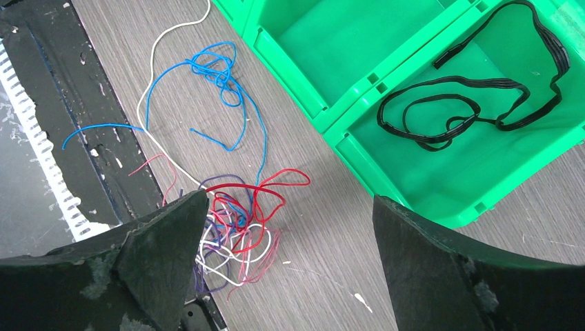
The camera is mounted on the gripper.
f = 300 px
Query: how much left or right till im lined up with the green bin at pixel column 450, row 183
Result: 149 millimeters to the right, more or less.
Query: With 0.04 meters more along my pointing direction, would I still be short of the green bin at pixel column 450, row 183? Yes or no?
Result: yes
